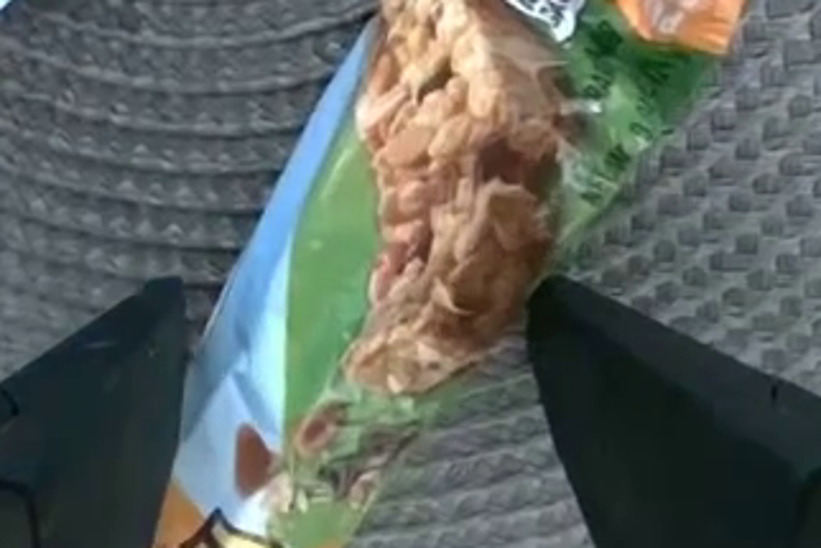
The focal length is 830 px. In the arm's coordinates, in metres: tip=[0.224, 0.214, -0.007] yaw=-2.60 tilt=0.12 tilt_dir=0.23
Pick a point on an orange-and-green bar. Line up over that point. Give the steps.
Orange-and-green bar: at (447, 197)
Going straight down, the gripper lands at: (384, 326)
Error right in the picture ~ 0.007 m
Error up in the picture ~ 0.021 m
Picture right, in the arm's axes = (cos(yaw), sin(yaw)) = (cos(-2.60), sin(-2.60)) = (-0.857, -0.516)
Picture up, in the arm's axes = (-sin(yaw), cos(yaw)) = (0.516, -0.857)
Move = error right * picture right + error up * picture up = 0.007 * (-0.857, -0.516) + 0.021 * (0.516, -0.857) = (0.005, -0.022) m
Target = tip + move = (0.224, 0.214) + (0.005, -0.022) = (0.229, 0.192) m
Distance to move = sqrt(0.005**2 + (-0.022)**2) = 0.023 m
Lined up already (within 0.02 m)? 0.023 >= 0.02, so no
